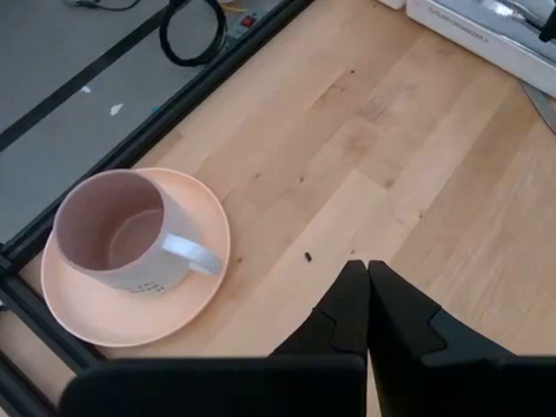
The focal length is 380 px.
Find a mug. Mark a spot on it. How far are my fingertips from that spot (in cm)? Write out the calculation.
Where the fingertips would meet: at (368, 282), depth: about 11.0 cm
Mug: at (126, 233), depth: about 39.7 cm
Ahead = object depth - fingertip depth = 39.7 - 11.0 = 28.7 cm
Right of the fingertips: about -22.5 cm
Down from the fingertips: about 0.0 cm
Total distance = sqrt(ahead^2 + right^2 + down^2) = sqrt(28.7^2 + (-22.5)^2 + 0.0^2) = 36.5 cm
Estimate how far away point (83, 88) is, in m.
1.579
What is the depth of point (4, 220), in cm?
136.2
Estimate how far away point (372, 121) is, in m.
0.466
